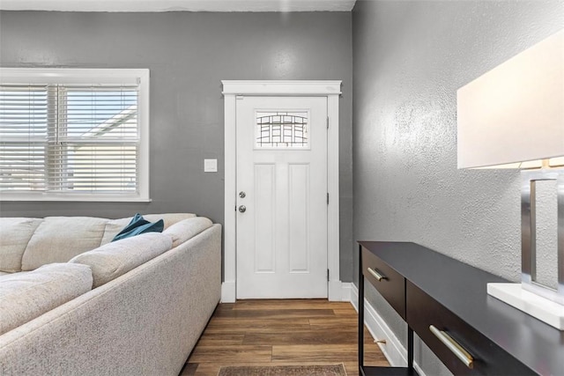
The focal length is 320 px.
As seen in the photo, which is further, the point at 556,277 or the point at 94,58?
the point at 94,58

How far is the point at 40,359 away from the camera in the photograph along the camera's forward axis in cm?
69

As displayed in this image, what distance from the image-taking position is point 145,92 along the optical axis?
2.98 metres

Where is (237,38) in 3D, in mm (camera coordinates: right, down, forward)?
(-414, -1393, 3008)

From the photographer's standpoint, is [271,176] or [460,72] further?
[271,176]

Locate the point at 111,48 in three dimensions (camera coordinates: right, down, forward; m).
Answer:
(-1.59, -1.30, 3.01)

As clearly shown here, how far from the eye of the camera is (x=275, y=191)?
3016mm

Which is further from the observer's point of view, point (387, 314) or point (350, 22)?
point (350, 22)

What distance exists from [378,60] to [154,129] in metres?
2.03

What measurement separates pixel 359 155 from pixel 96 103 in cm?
246

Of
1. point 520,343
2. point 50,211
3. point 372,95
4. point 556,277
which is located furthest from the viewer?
point 50,211

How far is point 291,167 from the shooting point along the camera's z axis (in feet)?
9.89

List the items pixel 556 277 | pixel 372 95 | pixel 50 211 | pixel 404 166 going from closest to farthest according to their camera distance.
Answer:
pixel 556 277, pixel 404 166, pixel 372 95, pixel 50 211

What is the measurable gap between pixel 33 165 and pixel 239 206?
1.95 m

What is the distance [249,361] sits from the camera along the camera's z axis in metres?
1.93

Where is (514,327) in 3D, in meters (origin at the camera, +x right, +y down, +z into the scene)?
(0.49, 0.29, 0.68)

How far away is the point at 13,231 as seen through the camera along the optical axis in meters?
2.46

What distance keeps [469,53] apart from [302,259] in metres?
2.21

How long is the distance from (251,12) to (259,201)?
68.9 inches

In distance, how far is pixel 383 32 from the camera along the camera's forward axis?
2162 millimetres

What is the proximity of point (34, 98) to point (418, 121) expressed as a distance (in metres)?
3.31

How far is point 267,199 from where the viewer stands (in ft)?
9.89

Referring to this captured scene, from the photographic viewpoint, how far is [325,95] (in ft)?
9.87
